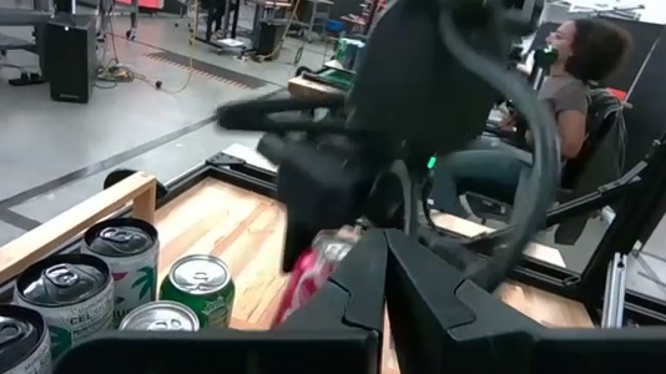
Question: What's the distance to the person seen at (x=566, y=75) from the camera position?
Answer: 1672 millimeters

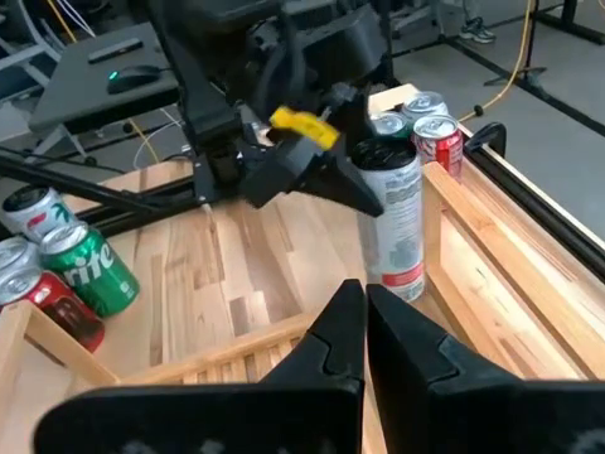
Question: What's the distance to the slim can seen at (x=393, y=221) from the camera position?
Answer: 327 millimeters

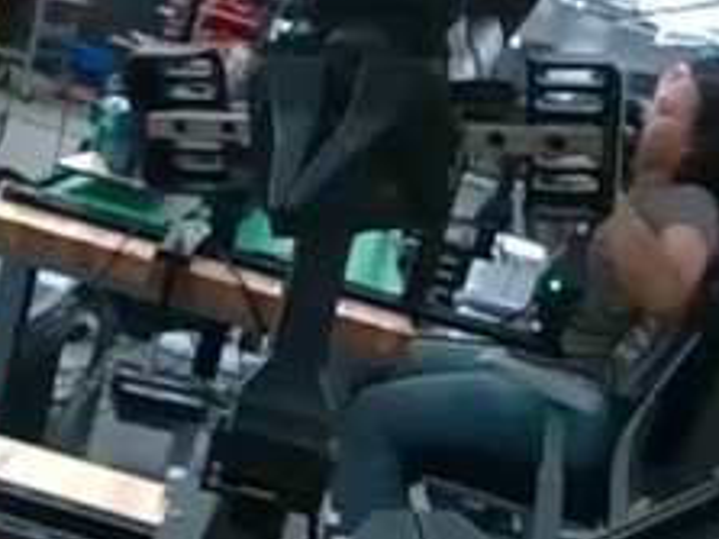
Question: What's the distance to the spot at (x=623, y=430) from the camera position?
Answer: 1914 millimeters

